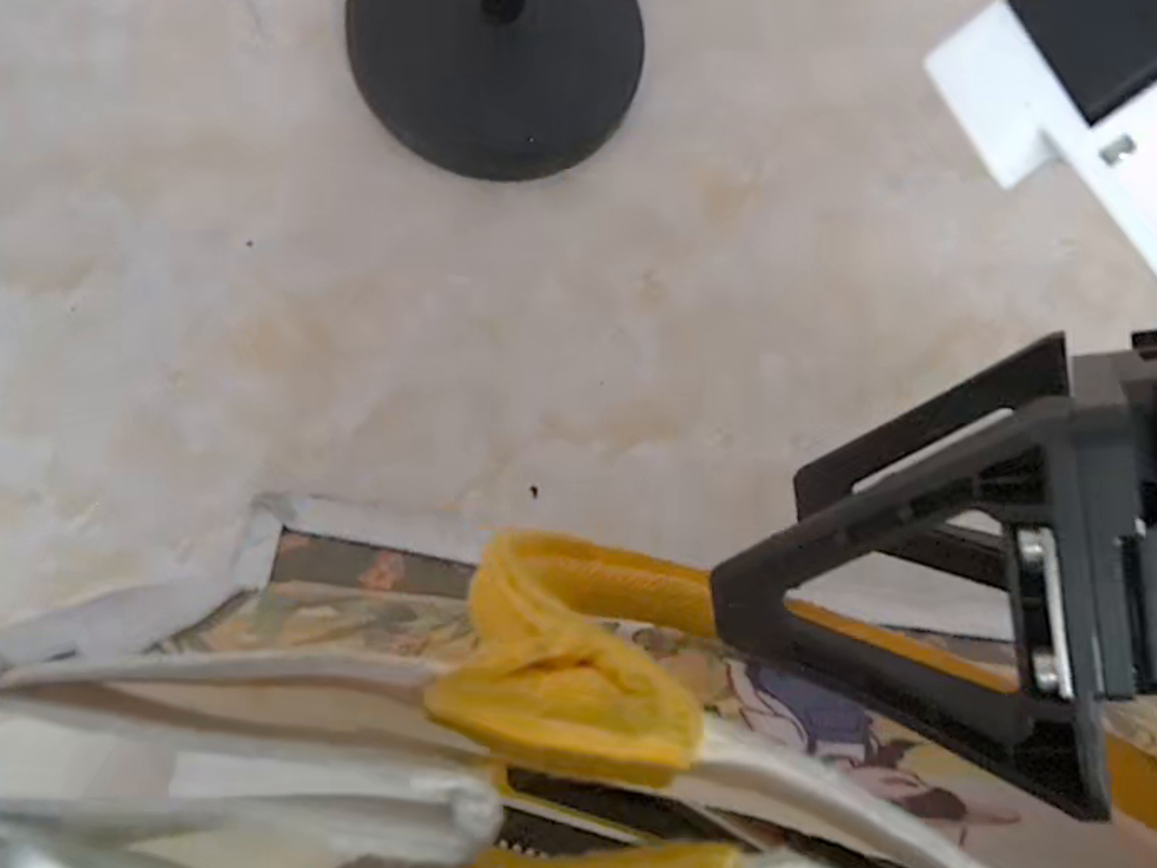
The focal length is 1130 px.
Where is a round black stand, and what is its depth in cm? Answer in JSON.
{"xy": [487, 94], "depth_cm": 40.6}
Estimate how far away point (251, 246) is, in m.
0.387
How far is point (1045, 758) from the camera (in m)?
0.194
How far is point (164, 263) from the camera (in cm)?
37.8
